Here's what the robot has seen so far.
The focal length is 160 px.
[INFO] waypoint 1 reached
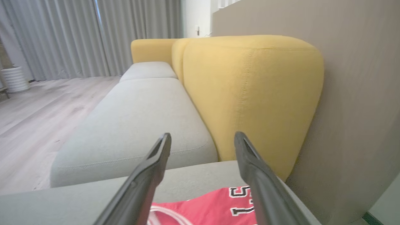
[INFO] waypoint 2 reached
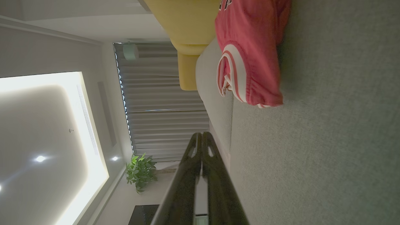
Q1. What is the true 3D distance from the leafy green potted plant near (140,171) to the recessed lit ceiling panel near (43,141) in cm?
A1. 178.3

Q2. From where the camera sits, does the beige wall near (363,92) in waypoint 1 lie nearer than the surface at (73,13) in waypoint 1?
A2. yes

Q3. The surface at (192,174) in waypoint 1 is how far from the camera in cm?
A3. 38.9

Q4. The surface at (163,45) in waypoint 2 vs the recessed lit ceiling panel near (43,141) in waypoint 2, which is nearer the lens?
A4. recessed lit ceiling panel near (43,141) in waypoint 2

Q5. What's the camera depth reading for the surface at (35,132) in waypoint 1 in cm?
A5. 127.7

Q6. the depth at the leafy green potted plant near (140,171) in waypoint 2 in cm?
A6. 333.0

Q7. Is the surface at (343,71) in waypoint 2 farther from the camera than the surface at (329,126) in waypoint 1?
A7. no

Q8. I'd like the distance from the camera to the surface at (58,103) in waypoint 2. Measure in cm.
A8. 227.5

